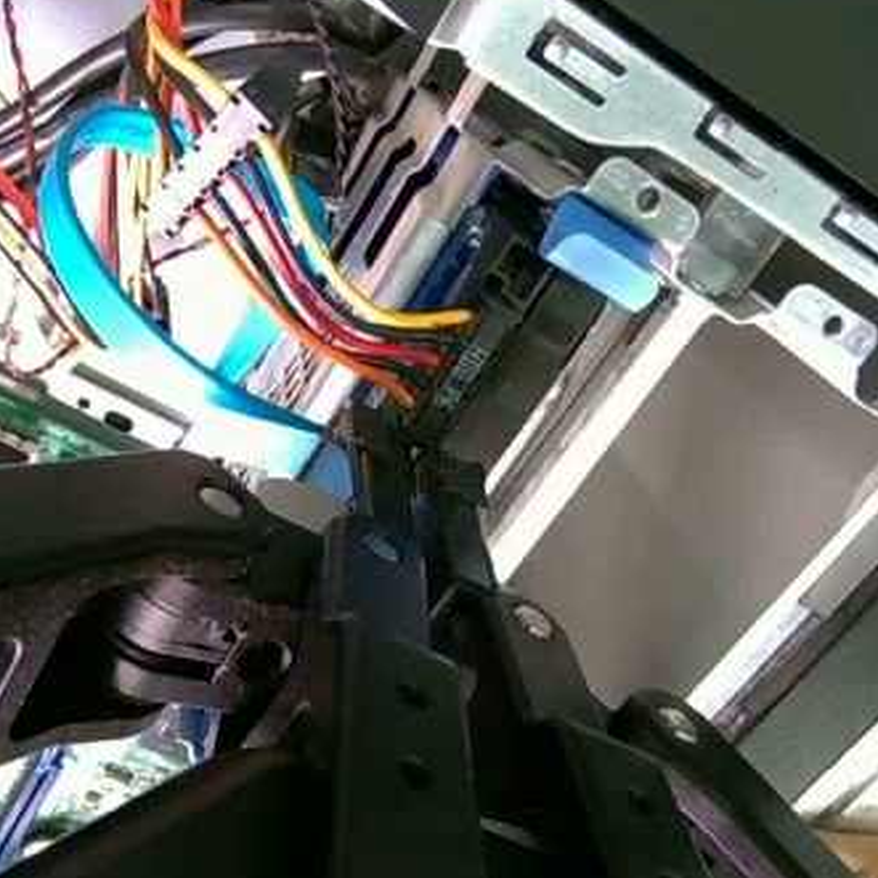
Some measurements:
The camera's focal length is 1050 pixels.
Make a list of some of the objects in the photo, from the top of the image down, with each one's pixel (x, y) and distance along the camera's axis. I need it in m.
1. white cable connector: [202, 168]; 0.137 m
2. blue plastic latch: [590, 245]; 0.147 m

